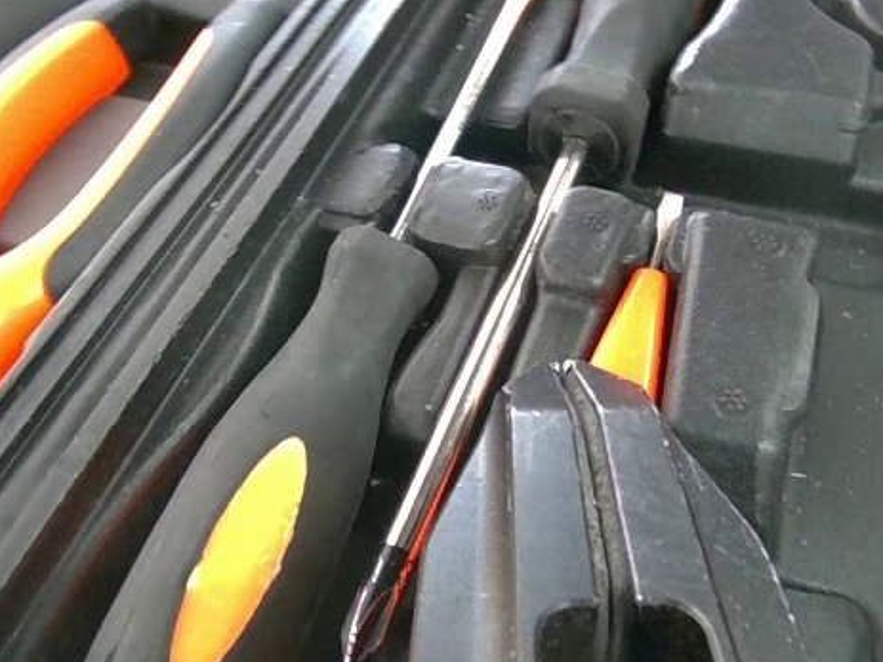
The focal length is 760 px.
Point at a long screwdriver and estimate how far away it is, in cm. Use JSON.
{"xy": [199, 643], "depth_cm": 8.3}
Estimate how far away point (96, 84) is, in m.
0.154
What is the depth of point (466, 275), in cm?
12.0
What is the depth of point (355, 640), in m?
0.092
